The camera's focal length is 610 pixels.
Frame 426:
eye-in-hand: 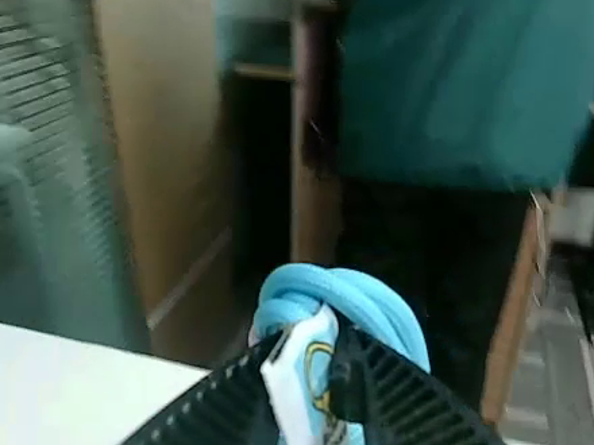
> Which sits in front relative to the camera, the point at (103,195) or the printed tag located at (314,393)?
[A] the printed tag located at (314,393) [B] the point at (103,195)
[A]
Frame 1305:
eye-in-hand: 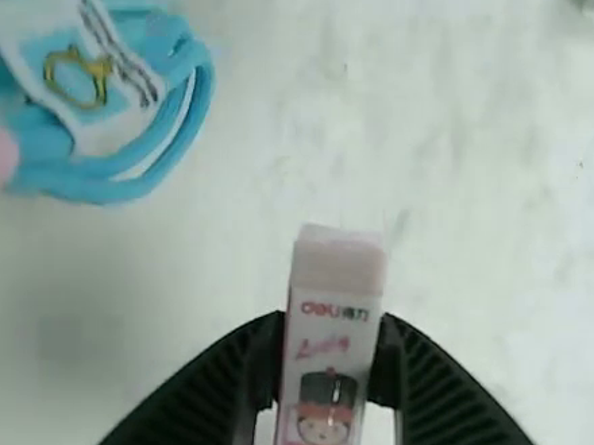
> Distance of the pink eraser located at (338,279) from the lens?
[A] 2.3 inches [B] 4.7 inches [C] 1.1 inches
[B]
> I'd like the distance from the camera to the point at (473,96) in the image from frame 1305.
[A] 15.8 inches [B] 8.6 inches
[B]
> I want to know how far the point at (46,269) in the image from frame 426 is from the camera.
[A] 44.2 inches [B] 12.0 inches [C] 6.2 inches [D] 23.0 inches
[A]
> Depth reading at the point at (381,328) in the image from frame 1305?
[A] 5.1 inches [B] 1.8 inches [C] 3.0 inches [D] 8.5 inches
[A]
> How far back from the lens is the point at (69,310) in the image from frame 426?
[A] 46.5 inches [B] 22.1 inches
[A]
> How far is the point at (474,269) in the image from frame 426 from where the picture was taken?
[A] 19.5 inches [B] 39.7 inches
[B]
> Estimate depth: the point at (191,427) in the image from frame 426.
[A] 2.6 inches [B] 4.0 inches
[B]
